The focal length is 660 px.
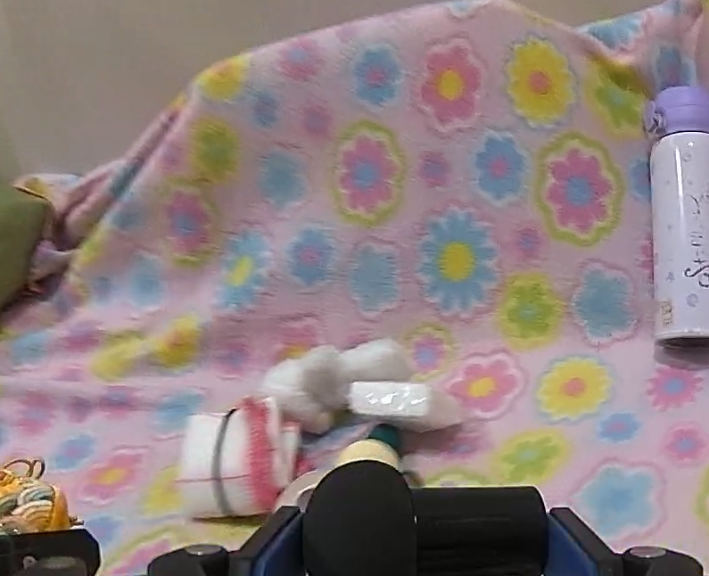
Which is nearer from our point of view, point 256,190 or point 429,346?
point 429,346

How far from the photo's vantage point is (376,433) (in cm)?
42.0

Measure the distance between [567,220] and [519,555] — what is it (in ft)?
1.280

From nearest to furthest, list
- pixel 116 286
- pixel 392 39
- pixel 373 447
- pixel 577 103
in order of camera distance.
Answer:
1. pixel 373 447
2. pixel 577 103
3. pixel 392 39
4. pixel 116 286

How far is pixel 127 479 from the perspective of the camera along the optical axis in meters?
0.475

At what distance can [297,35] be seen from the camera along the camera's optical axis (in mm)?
566

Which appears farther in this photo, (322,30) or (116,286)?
(116,286)

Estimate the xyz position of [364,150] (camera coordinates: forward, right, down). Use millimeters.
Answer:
(532, 7, -111)

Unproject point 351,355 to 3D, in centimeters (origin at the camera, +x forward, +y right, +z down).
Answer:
(44.6, -0.2, 4.5)

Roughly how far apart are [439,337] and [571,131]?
0.189 metres

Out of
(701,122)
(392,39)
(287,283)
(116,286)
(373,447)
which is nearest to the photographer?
(373,447)

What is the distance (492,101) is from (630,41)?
0.403ft

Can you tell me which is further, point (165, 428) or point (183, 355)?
point (183, 355)

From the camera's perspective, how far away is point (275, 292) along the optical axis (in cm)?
56.2

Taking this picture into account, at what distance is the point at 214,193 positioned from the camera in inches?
23.09

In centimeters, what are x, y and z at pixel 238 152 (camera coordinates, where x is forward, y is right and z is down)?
(57.1, -10.2, -11.9)

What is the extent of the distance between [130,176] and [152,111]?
0.069 metres

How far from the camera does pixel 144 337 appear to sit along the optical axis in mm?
608

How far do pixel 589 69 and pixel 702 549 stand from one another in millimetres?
357

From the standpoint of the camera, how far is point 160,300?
62.1 centimetres

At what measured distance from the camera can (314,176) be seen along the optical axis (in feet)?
1.816

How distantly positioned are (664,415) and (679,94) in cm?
23.7

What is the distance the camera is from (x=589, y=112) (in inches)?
18.48
